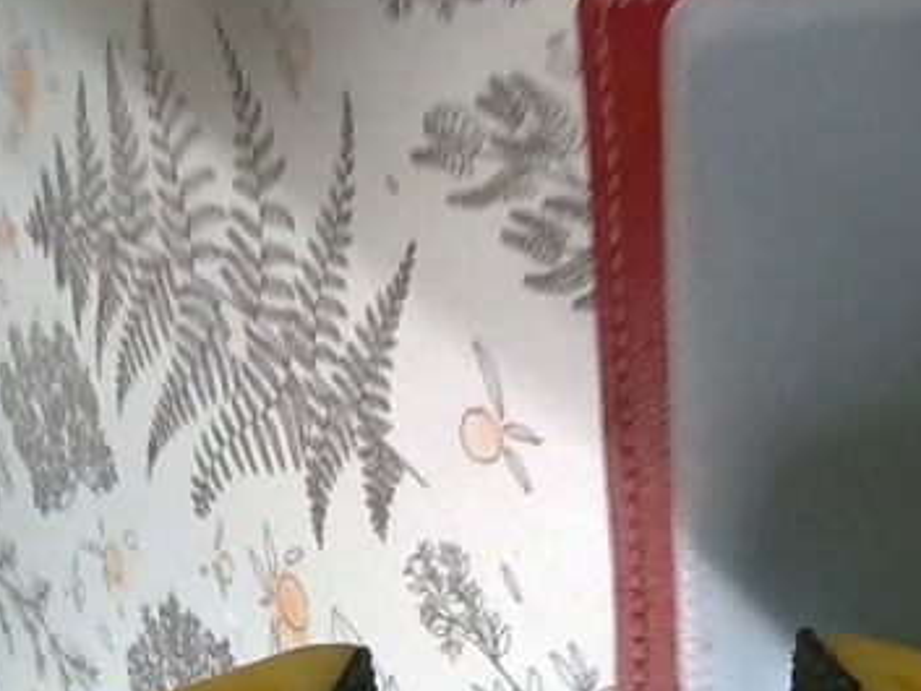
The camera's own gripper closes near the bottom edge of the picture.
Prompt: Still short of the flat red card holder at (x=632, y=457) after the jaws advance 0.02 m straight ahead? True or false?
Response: true

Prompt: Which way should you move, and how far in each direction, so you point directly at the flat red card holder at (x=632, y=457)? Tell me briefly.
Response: 0.006 m to the right and 0.002 m up.

